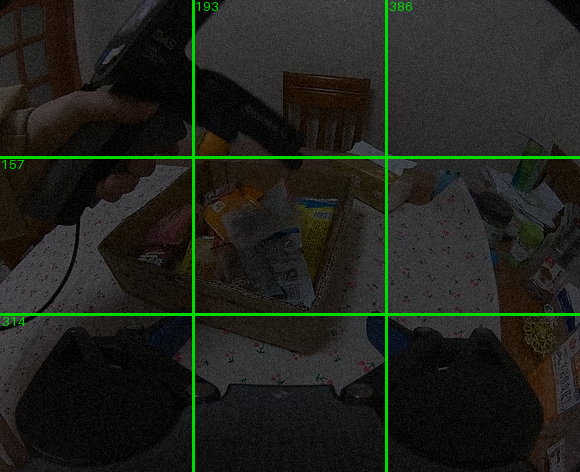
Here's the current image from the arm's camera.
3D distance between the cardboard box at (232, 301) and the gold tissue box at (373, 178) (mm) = 312
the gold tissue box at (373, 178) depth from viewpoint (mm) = 411
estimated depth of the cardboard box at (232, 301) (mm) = 225
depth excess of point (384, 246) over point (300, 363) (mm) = 122
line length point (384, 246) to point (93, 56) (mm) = 2154
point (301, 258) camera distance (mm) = 301
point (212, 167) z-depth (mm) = 439
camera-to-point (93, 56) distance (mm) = 1183
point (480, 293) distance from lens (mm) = 292
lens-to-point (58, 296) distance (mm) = 297
